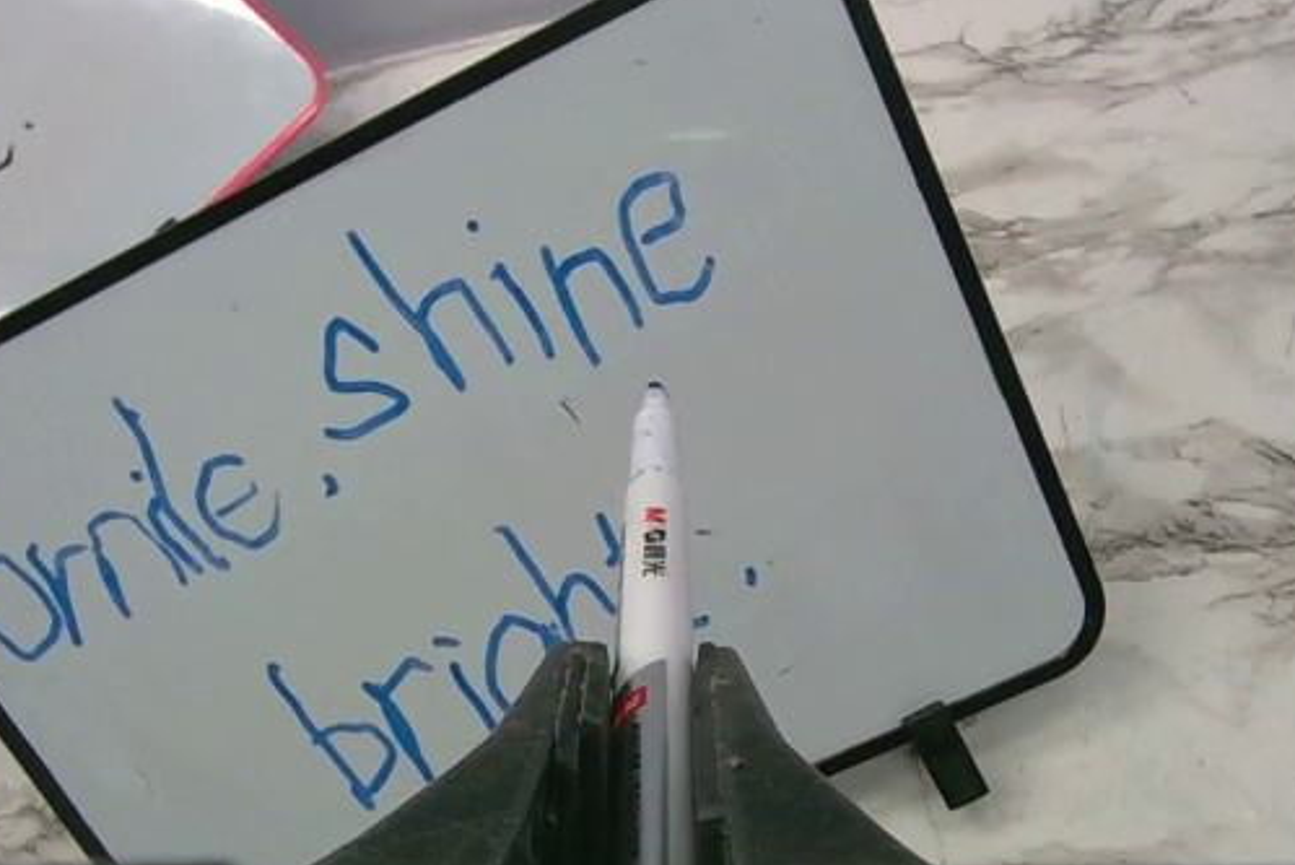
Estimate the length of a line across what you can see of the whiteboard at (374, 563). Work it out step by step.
Real size ≈ 29.4 cm
Edge pixels: (15, 743), (971, 265)
Apparent size = sqrt((971 - 15)^2 + (743 - 265)^2) = 1069 px
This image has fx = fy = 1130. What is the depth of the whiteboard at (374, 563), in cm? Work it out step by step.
Distance = focal length * real size / apparent size = 1130 * 29.4 / 1069 = 31.1 cm
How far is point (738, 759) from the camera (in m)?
0.10
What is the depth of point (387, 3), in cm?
71.5
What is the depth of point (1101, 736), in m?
0.33
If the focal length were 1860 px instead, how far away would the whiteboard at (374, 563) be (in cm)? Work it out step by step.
Distance = focal length * real size / apparent size = 1860 * 29.4 / 1069 = 51.2 cm
